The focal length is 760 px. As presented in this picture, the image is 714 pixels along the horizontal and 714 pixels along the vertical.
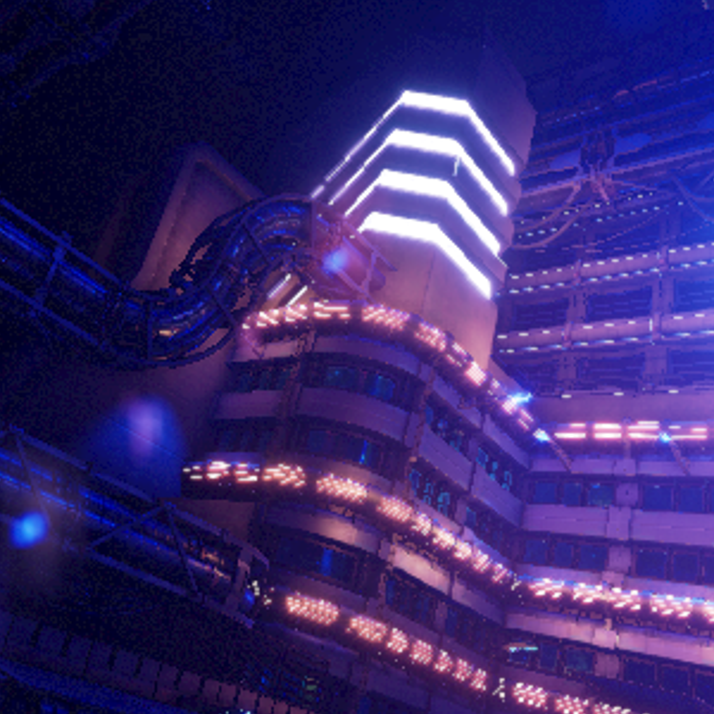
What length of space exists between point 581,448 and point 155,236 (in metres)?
22.7

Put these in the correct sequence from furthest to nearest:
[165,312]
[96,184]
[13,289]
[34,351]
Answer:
[96,184] > [34,351] > [165,312] > [13,289]

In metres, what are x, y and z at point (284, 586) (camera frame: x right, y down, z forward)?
(-2.86, 8.54, 28.03)

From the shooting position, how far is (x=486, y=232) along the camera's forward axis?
41.4 m

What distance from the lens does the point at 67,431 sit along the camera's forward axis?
95.6 ft

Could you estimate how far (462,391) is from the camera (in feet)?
121

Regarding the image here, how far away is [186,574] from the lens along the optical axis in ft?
66.9

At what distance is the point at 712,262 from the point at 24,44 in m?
39.7

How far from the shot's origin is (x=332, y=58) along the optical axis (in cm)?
6447

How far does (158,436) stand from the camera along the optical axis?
3284cm

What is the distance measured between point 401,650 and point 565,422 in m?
16.5

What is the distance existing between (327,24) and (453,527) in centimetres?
4540

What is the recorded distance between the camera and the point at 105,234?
36568mm

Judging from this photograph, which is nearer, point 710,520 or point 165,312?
point 165,312

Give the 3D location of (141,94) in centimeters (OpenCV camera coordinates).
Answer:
(-1794, -2159, 6082)

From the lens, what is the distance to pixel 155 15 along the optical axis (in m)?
61.9

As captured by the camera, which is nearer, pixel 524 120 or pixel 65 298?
pixel 65 298

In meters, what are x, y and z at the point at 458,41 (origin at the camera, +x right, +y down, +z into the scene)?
(4.74, -16.24, 41.65)

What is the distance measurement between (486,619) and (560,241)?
2959 cm

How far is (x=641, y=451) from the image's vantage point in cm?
3813

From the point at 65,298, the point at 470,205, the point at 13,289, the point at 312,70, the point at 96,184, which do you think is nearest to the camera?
the point at 13,289

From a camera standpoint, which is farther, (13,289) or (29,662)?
(13,289)

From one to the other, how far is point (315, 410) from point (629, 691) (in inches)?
622
